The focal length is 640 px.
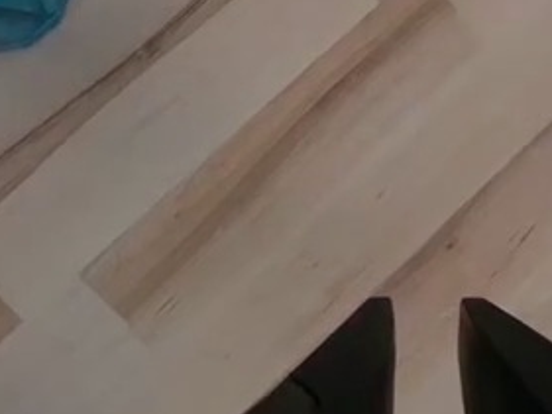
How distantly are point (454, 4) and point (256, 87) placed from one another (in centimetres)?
9.8

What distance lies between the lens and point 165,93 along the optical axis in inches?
11.05

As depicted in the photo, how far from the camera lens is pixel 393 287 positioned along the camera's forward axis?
284 mm

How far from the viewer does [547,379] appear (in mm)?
70

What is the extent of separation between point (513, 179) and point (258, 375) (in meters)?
0.147

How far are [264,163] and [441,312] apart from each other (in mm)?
105

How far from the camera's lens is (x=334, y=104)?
0.926ft

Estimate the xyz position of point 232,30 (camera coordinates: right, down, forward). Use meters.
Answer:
(-0.017, -0.076, 0.281)

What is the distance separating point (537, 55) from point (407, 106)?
2.65 inches

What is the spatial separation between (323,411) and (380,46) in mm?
240

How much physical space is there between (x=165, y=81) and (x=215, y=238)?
0.229ft

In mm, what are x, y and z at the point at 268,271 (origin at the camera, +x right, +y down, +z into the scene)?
(-2, 29, 282)

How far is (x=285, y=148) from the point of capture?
0.925ft

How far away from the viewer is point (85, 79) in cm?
28.0

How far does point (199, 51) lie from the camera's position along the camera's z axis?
0.281m

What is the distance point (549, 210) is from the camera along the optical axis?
11.22 inches

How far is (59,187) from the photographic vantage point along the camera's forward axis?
0.920ft

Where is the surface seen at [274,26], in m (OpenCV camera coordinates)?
(0.000, -0.078, 0.281)
